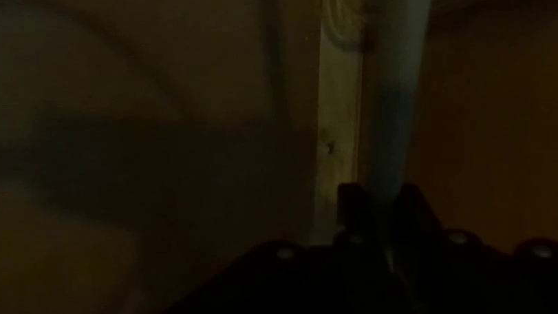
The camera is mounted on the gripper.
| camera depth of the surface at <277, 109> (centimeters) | 29.9 |
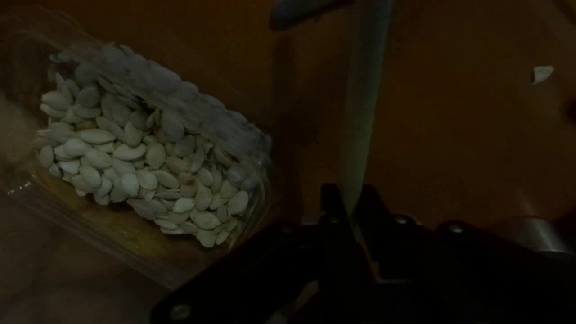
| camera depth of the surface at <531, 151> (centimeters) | 20.3 |
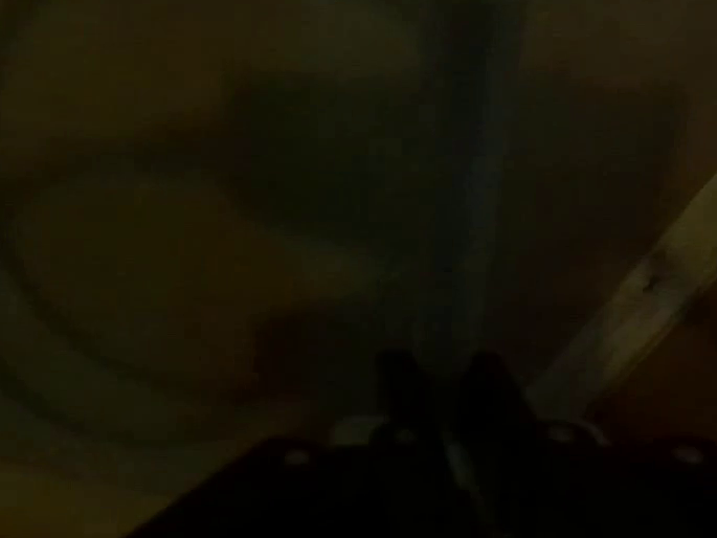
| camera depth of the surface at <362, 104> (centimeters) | 23.6 |
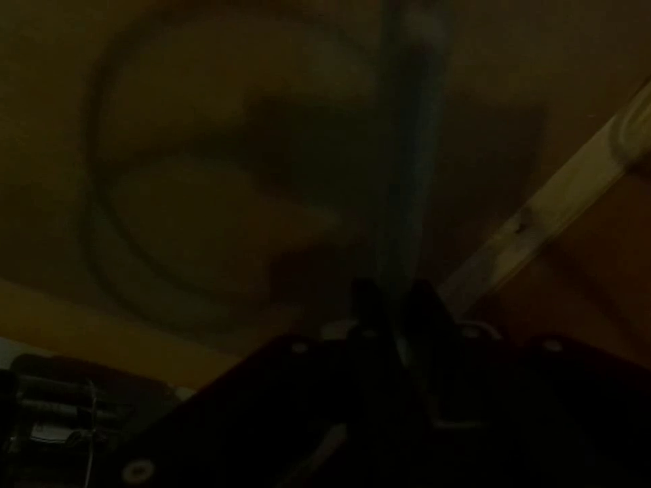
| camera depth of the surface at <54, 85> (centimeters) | 19.4 |
